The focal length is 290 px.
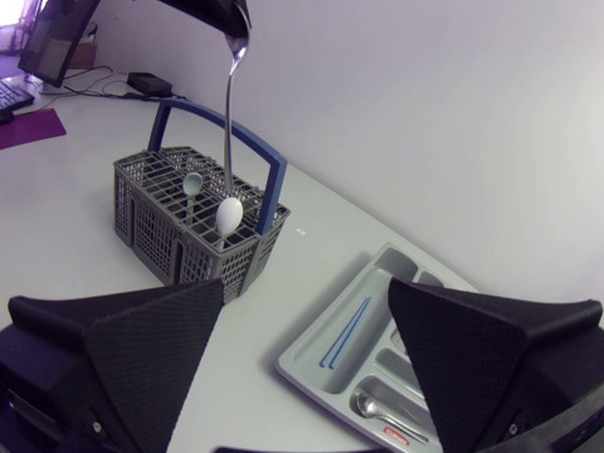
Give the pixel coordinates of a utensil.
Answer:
(228, 102)

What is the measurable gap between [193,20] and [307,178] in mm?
862

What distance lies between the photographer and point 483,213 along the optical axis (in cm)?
62.4

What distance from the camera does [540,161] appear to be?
1.652 feet

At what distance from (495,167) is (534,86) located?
0.792ft

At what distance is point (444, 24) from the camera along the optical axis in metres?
0.52

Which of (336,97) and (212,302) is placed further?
(336,97)

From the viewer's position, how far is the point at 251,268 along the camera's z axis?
0.35 meters

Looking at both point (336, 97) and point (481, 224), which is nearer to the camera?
point (481, 224)

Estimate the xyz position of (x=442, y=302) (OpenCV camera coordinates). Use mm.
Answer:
(37, 21, 68)

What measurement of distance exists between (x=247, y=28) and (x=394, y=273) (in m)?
0.52

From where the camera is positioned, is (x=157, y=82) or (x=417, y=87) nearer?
(x=417, y=87)

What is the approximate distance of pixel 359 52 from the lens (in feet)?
2.15

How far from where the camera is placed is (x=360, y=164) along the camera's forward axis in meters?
0.76

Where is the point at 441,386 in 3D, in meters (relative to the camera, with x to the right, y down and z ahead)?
(0.039, 0.046, 0.065)

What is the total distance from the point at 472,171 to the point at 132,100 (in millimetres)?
1146

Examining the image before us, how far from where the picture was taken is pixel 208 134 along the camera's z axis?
2.718 feet

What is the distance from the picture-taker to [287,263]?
1.599 feet
